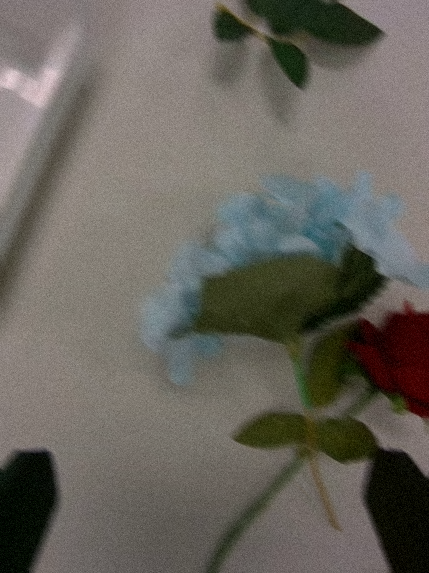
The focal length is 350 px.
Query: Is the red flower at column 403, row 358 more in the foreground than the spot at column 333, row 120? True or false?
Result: True
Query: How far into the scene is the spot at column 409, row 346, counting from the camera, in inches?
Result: That's 9.6 in.
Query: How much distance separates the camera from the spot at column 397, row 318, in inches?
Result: I'd say 10.4 in.
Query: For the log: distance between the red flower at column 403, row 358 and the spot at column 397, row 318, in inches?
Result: Looks like 1.4 in.
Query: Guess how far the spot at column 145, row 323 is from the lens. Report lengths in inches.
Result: It's about 10.2 in away.
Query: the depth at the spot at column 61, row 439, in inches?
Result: Its depth is about 10.1 in.
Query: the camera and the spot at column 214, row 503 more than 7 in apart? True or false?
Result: True
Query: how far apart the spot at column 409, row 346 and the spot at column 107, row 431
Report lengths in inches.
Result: approx 9.0 in
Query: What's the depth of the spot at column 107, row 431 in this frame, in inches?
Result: About 10.3 in.
